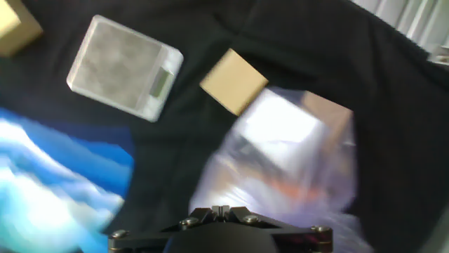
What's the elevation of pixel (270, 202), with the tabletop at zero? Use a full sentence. Relative to the tabletop, the height of pixel (270, 202) is 14.0 centimeters.
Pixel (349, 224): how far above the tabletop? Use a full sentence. Pixel (349, 224) is 16.3 centimeters above the tabletop.
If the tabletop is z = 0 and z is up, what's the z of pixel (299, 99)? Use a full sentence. Relative to the tabletop, the height of pixel (299, 99) is 5.6 centimeters.
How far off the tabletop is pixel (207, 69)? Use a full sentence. Measured up from the tabletop, pixel (207, 69) is at 0.0 centimeters.
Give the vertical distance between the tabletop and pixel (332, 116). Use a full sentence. Pixel (332, 116) is 8.0 centimeters above the tabletop.
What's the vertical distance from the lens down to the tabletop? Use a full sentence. The camera is 45.5 centimeters above the tabletop.
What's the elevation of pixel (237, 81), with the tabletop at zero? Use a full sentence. Relative to the tabletop, the height of pixel (237, 81) is 5.5 centimeters.
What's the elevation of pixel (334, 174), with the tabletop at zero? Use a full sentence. Measured up from the tabletop, pixel (334, 174) is at 11.0 centimeters.
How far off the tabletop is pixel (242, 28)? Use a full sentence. Relative to the tabletop, the height of pixel (242, 28) is 0.0 centimeters.
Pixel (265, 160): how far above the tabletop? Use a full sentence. Pixel (265, 160) is 10.7 centimeters above the tabletop.
